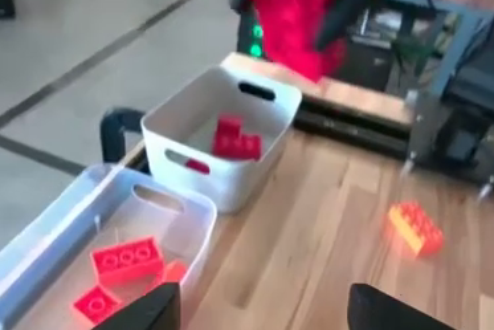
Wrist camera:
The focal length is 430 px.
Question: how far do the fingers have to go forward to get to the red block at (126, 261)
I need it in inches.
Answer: 11.2 in

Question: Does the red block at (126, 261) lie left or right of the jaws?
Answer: left

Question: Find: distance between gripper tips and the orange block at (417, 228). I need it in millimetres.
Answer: 438 mm

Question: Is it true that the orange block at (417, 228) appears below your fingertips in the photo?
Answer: no

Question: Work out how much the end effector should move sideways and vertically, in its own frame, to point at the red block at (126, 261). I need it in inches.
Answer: left: 4.5 in, down: 4.5 in

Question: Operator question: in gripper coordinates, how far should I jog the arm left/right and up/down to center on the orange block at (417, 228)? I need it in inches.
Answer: right: 8.0 in, down: 4.4 in

